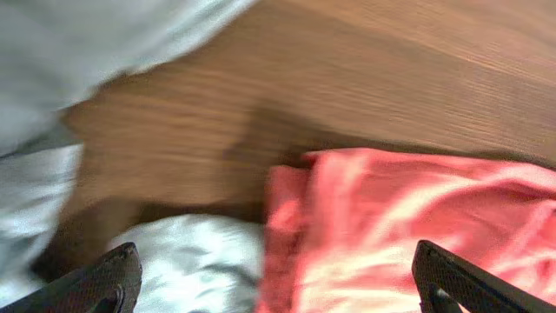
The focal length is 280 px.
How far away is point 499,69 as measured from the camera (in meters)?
0.23

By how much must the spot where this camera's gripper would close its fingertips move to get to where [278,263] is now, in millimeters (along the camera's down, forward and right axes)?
(25, 62, 1)

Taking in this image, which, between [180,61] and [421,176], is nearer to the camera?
[180,61]

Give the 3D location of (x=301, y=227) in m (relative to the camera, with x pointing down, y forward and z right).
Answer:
(0.038, 0.152, 0.012)

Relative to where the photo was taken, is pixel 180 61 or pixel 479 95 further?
pixel 479 95

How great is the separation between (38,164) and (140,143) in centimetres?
4.3

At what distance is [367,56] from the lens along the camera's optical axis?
0.19 m

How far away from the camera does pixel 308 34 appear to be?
178 millimetres

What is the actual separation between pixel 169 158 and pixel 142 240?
0.04m

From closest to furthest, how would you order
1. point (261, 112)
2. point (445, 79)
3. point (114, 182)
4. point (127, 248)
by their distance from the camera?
1. point (127, 248)
2. point (114, 182)
3. point (261, 112)
4. point (445, 79)

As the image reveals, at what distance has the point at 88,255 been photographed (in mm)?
145

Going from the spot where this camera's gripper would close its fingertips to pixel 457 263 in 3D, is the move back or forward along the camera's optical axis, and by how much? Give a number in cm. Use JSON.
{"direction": "back", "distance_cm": 2.1}

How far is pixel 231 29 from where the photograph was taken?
0.534 ft

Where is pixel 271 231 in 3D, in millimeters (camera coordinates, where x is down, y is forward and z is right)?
(42, 157, -4)

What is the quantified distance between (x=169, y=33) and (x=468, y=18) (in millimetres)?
223

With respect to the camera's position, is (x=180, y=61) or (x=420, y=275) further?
(x=180, y=61)

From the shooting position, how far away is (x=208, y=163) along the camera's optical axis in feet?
0.53

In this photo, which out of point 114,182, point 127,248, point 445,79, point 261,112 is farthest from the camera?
point 445,79

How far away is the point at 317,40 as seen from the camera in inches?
7.08

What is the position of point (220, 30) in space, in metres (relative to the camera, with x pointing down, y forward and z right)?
(-0.072, 0.161, -0.034)

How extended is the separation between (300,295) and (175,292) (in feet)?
0.21

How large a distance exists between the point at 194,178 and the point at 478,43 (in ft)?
0.79

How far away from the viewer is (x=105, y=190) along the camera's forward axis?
0.15 meters

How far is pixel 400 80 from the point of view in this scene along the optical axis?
0.657 ft

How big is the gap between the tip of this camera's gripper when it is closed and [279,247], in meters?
0.06

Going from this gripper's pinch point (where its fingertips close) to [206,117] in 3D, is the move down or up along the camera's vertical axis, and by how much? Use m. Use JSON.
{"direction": "up", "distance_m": 0.056}

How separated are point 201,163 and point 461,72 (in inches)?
8.16
